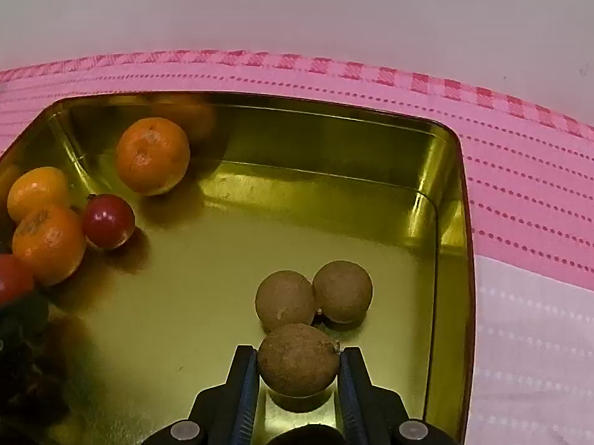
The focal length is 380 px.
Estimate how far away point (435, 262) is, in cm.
17.3
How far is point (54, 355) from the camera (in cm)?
15.2
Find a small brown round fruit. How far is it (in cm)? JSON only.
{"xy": [284, 300], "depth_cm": 14.2}
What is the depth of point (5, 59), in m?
0.33
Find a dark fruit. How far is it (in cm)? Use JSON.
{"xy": [108, 217], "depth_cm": 16.8}
